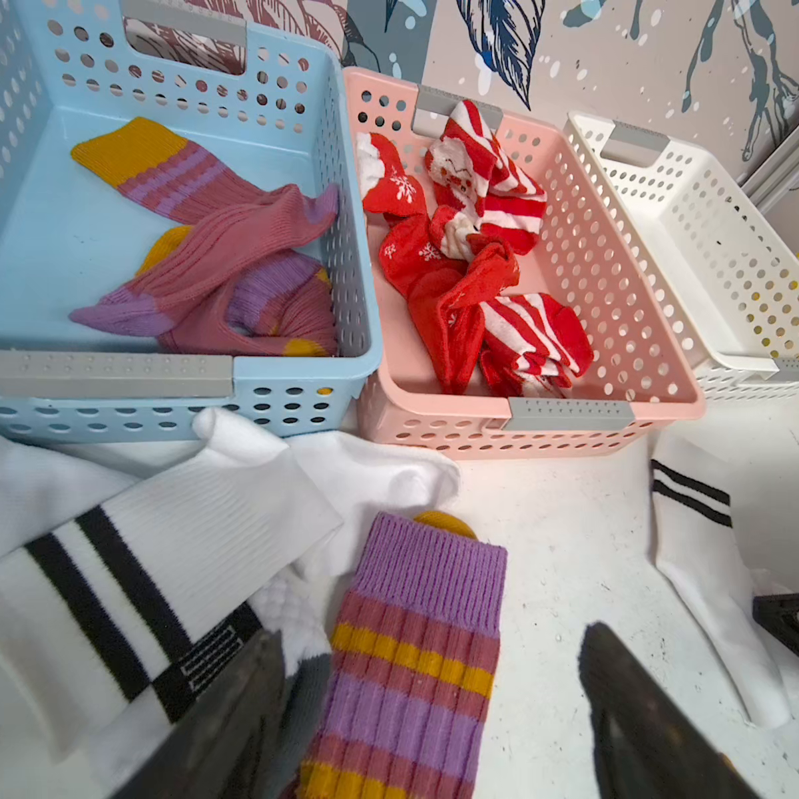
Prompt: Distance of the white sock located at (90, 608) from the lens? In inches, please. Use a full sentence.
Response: The distance from the camera to the white sock located at (90, 608) is 7 in.

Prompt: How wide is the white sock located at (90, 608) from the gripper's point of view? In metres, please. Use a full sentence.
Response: The physical width of the white sock located at (90, 608) comes out to 0.07 m.

